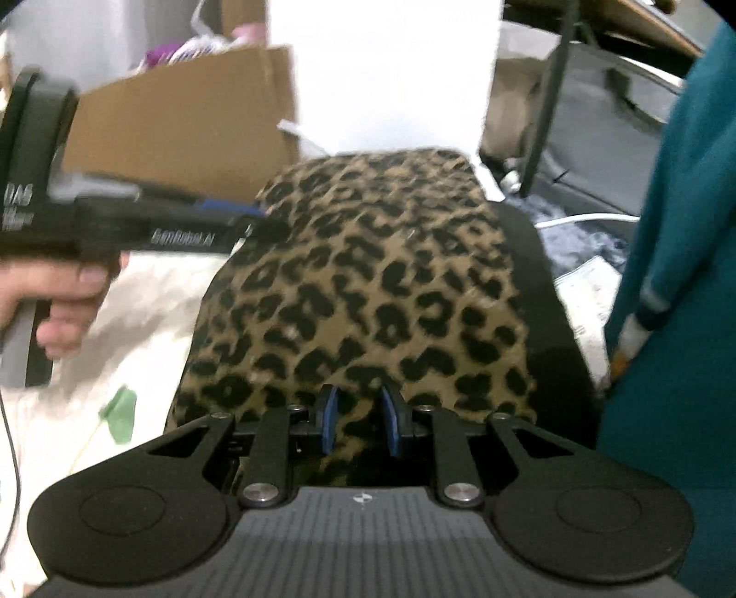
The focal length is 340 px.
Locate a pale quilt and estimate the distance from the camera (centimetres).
(138,331), 24.6 cm
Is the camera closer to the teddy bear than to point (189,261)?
No teddy bear in view, so I can't say.
